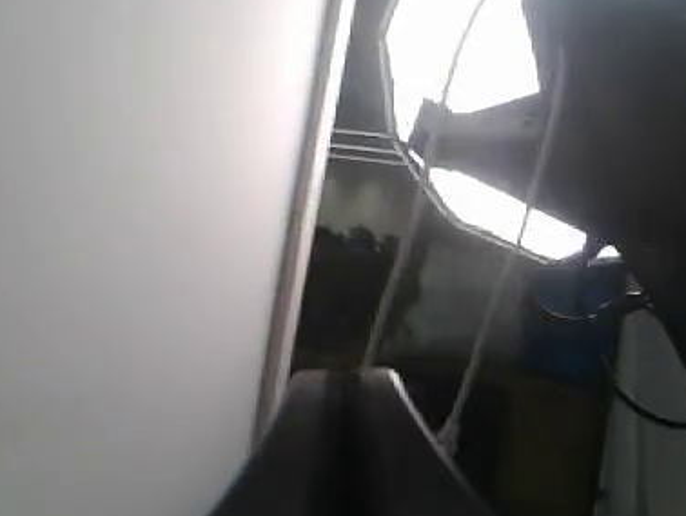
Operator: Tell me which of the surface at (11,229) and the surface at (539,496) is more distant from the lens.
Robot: The surface at (539,496)
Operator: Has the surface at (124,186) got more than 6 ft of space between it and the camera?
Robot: No
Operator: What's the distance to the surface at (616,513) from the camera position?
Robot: 7.4 ft
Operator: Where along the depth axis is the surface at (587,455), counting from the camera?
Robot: 11.3 ft
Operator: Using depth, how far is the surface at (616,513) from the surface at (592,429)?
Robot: 4.0 ft
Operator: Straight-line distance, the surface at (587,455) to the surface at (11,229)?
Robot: 9.6 ft
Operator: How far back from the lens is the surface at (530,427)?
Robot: 11.7 ft
